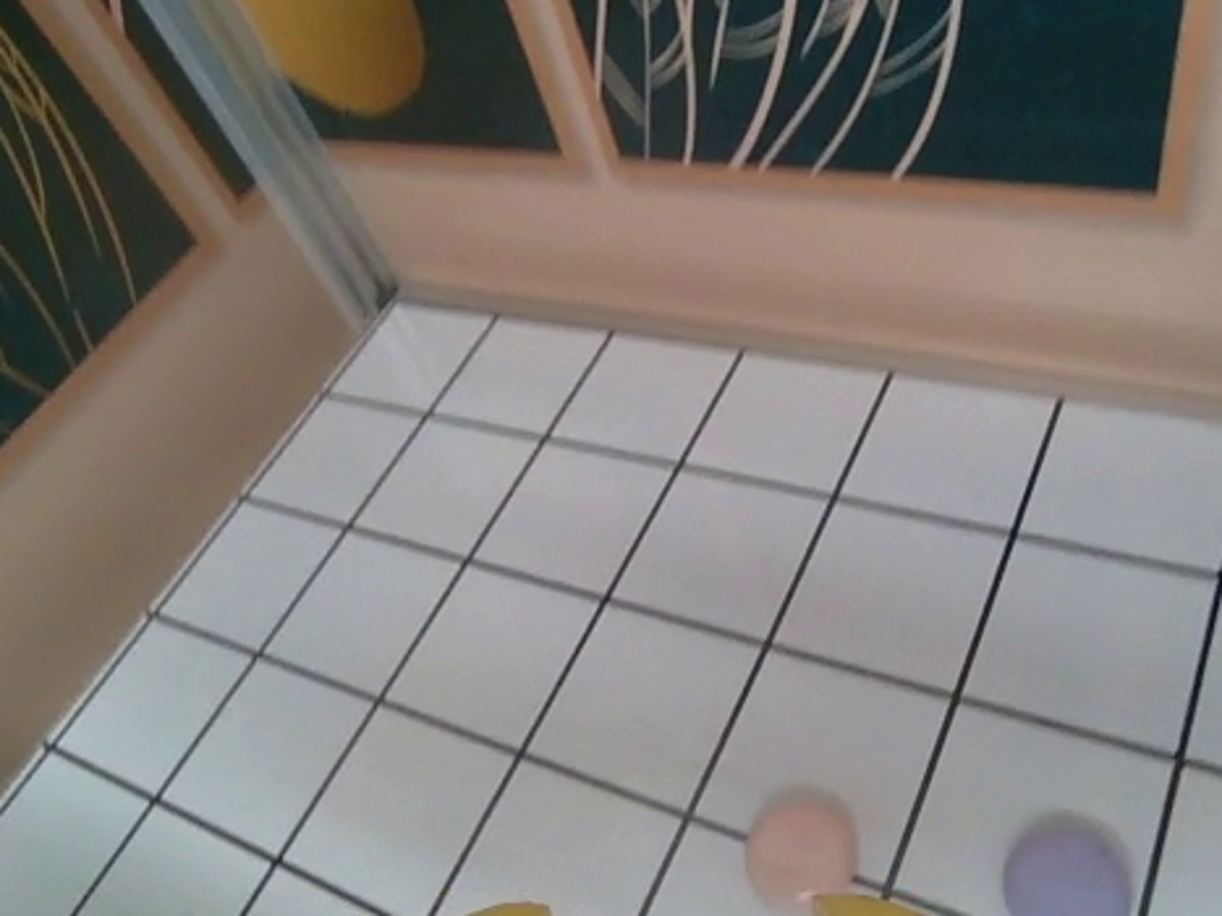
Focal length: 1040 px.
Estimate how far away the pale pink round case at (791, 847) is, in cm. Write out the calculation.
Real span ≈ 4.9 cm
Opposite edges: (747, 847), (856, 847)
Apparent span = 856 - 747 = 109 px
Depth = focal length × real span / apparent span = 1040 × 4.9 / 109 = 46.8 cm
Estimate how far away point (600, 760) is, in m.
0.529
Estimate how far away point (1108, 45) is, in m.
0.451
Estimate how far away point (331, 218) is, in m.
0.793
